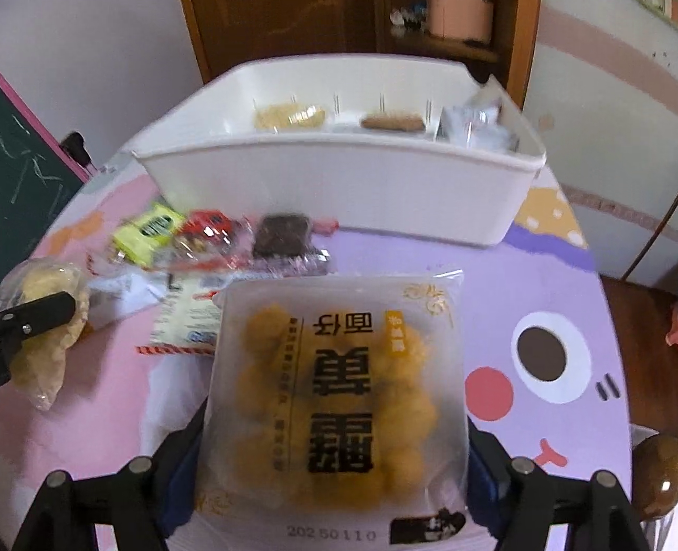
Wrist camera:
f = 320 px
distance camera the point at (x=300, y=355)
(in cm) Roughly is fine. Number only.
10
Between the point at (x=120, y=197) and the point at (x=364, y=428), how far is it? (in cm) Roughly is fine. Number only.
41
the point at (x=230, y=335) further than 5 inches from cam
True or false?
false
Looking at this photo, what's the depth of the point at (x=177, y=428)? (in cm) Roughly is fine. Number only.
16
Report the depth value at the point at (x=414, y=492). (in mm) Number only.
67
